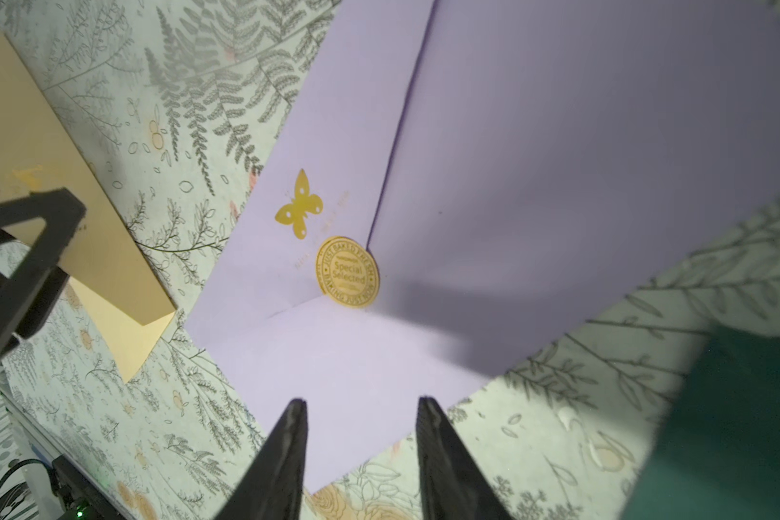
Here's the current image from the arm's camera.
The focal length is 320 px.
- Is `depth(the gold seal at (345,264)) - depth(the lilac envelope at (534,132))` positive or negative?
- Positive.
- With +z pointing forward from the camera, does the lilac envelope at (534,132) have the lesser z coordinate compared with the gold seal?
- Yes.
- If a cover slid in from the right edge of the image, would the gold seal be hidden before or after the lilac envelope at (534,132)?
- After.
- To give the gold seal more sideways clearance from the lilac envelope at (534,132), which way should the gold seal be slid in the image, right or left?
- Left.
- Scanning the photo from top to bottom, which of the gold seal or the lilac envelope at (534,132) would you reach last?
- The gold seal.
